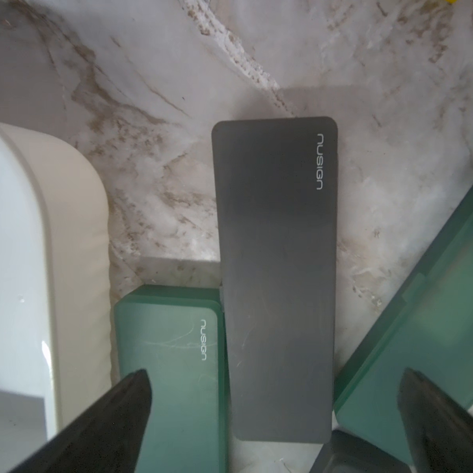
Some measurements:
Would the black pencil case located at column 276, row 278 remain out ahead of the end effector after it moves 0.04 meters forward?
Yes

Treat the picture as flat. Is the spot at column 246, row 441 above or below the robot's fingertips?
Below

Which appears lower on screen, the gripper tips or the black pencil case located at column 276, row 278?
The gripper tips

